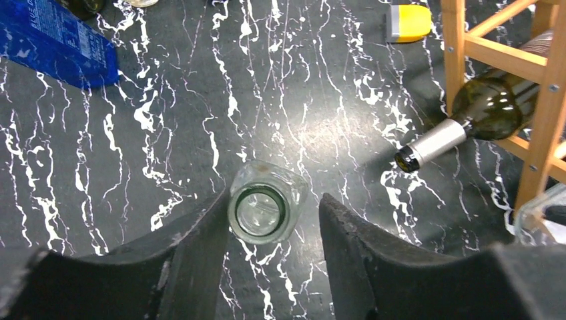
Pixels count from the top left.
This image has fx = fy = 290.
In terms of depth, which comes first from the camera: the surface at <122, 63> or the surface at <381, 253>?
The surface at <381, 253>
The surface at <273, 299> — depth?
~386 mm
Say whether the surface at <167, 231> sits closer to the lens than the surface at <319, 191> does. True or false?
True
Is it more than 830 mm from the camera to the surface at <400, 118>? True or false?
False
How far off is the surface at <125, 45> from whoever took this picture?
~408 mm
